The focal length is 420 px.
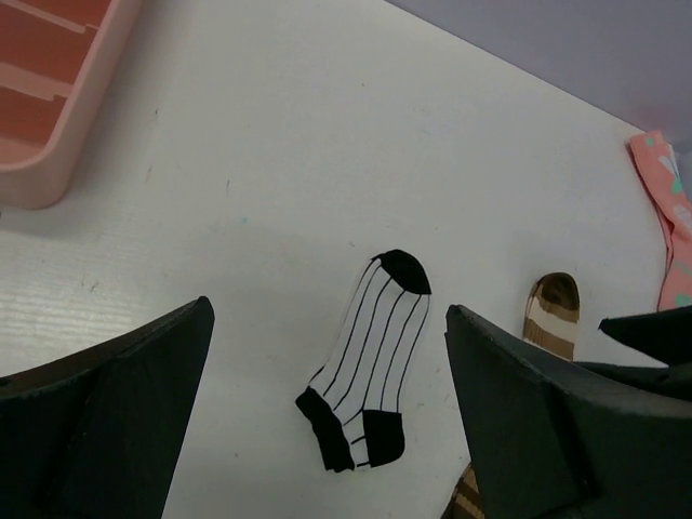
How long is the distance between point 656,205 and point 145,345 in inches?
30.81

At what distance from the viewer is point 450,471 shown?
0.386 m

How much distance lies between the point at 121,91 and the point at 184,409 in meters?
0.335

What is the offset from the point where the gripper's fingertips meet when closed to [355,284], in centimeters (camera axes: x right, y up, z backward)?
(1.6, -0.4, -25.1)

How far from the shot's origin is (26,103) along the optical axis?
274mm

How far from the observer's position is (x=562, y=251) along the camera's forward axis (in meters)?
0.536

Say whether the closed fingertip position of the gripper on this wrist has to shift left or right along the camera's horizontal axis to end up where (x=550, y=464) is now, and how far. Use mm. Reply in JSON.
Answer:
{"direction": "right", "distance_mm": 42}

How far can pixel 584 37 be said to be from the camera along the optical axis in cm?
55.4

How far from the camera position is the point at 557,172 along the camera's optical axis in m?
0.577

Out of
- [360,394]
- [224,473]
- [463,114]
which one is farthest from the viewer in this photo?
[463,114]

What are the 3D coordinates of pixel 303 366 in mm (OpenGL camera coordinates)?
(-35, -88, -358)

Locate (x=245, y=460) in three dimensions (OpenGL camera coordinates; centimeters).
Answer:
(-7.5, -15.0, -31.9)

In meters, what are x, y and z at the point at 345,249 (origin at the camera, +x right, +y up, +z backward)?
(0.001, 0.013, -0.406)

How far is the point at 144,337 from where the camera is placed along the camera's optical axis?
0.104 m

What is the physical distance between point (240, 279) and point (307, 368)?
9.4 centimetres

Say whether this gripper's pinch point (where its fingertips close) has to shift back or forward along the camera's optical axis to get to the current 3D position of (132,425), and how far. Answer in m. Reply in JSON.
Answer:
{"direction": "back", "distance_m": 0.054}

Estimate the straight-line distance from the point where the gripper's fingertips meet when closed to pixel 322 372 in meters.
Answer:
0.226

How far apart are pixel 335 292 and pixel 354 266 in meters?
0.033

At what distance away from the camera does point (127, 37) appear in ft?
1.176

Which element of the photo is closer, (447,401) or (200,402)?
(200,402)

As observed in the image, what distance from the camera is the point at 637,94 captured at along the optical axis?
2.095ft

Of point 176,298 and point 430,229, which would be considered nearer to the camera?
point 176,298

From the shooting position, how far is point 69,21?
0.350m

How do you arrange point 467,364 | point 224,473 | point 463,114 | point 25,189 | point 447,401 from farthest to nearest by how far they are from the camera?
point 463,114, point 447,401, point 224,473, point 25,189, point 467,364

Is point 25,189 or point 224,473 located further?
point 224,473

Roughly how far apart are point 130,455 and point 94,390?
0.077 ft

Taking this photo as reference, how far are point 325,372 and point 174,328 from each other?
25.9 cm
